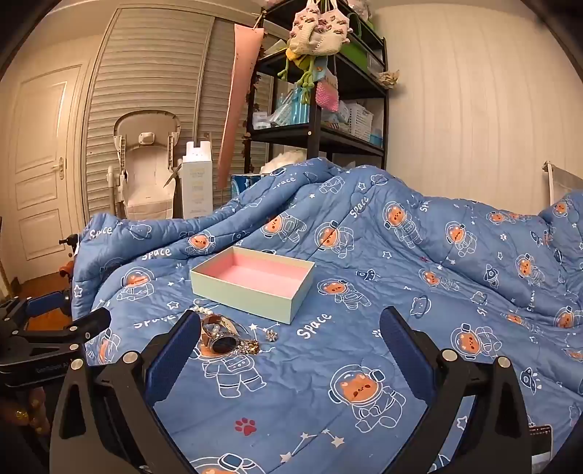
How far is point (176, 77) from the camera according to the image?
1144mm

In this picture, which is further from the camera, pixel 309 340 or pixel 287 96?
pixel 287 96

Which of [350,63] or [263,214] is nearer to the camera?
[263,214]

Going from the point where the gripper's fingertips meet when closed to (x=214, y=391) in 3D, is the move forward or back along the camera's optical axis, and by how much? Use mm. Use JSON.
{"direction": "forward", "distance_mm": 70}

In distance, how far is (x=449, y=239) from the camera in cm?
48.9

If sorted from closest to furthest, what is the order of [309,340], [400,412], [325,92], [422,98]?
[400,412] → [309,340] → [325,92] → [422,98]

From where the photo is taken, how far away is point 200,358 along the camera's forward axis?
24.8cm

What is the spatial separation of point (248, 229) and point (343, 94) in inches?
56.08

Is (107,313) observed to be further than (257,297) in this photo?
No

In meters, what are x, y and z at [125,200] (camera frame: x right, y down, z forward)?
(-1.008, -0.277, 1.067)

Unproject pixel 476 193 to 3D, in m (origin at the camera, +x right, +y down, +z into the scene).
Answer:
(1.115, -0.318, 0.976)

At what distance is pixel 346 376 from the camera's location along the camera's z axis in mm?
243

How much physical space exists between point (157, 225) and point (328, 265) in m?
0.432

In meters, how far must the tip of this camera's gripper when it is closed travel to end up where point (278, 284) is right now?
0.330

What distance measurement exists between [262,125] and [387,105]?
2.964 ft

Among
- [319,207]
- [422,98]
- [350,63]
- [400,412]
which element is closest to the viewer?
[400,412]

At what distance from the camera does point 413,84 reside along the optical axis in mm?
1043

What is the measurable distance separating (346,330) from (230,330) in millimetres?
177

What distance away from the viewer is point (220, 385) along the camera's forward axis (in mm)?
209

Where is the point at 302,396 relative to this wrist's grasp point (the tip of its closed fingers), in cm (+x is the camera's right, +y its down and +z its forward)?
(1.2, 13.3, 8.2)

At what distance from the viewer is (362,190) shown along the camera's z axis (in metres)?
0.572

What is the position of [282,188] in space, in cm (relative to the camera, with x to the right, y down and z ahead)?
(-2.6, -16.5, 63.0)

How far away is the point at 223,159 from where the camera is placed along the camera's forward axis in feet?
3.091

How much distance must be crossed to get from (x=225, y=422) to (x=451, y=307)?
421mm

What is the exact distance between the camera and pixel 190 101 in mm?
1311

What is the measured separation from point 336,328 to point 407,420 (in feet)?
0.616

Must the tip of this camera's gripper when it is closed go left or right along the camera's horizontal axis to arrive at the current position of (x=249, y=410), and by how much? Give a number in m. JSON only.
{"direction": "left", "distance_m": 0.045}
